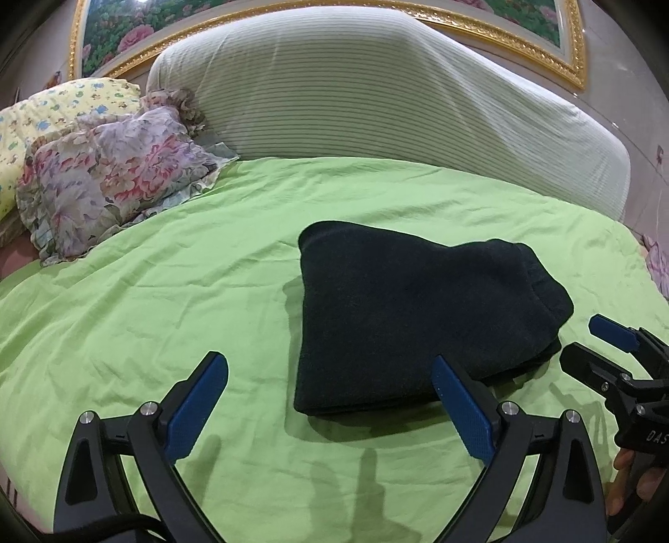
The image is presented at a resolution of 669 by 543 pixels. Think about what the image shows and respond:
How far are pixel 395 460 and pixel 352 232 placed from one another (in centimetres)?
17.6

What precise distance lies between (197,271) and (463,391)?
11.32 inches

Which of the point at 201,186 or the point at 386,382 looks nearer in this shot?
the point at 386,382

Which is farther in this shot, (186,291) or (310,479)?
(186,291)

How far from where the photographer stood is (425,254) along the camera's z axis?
19.7 cm

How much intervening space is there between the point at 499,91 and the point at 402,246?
1.727 feet

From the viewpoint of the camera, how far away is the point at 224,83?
1.300ft

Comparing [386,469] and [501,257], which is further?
[501,257]

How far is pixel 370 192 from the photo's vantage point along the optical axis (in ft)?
1.331

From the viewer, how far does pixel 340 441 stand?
0.152 m

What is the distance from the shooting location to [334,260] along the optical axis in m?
0.190

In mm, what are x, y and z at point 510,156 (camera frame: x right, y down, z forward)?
(414, -284, 431)

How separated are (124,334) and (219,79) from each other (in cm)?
52.0

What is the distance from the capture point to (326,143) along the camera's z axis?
47.1 cm

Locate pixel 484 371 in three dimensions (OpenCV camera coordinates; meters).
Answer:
(0.105, 0.061, 0.143)

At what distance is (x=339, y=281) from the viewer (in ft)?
0.585

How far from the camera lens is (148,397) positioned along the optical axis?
0.159 m

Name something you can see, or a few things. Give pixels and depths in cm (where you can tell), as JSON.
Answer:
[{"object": "green bed sheet", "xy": [167, 301], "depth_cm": 23.9}, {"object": "floral pillow", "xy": [112, 176]}, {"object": "large striped white cushion", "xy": [376, 96], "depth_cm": 39.7}, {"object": "yellow patterned pillow", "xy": [54, 109]}]
